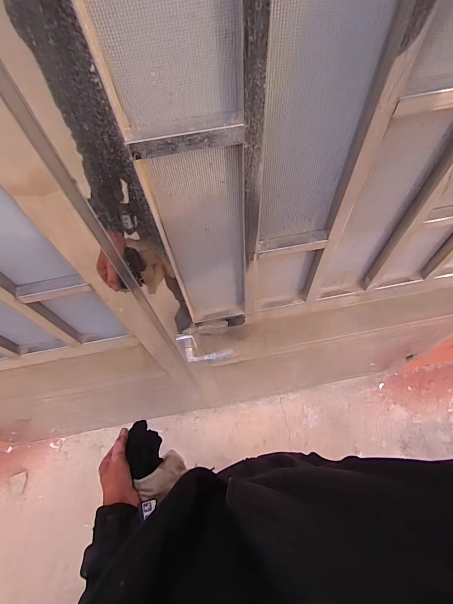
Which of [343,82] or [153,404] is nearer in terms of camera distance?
[343,82]

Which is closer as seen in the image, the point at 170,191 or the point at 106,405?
the point at 170,191

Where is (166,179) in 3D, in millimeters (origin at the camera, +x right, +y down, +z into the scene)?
(-65, -133, 362)

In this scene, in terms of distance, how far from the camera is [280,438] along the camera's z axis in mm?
1483

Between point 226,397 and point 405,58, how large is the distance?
138.7cm

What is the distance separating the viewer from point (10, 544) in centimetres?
137.1

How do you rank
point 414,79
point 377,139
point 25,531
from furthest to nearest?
point 25,531
point 377,139
point 414,79

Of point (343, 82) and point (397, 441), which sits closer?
point (343, 82)

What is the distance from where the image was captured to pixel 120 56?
0.830 ft

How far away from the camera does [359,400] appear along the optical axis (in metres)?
1.518

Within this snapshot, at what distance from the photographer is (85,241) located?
40.0cm

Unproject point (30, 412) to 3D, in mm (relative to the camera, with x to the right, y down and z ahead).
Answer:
(-863, 485, 1471)

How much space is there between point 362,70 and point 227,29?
12.7 cm

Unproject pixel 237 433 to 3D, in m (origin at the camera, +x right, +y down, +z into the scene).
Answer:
(0.050, 0.590, 1.499)

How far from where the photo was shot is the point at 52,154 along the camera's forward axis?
29.2 cm

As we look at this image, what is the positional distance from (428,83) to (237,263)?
316 millimetres

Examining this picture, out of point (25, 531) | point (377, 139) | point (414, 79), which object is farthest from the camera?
point (25, 531)

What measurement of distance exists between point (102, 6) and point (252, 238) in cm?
27.9

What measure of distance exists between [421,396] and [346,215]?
1404mm

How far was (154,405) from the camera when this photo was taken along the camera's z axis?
1445 mm

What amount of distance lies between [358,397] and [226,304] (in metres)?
1.123

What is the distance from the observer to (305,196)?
43.0 cm

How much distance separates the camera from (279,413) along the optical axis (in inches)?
59.76
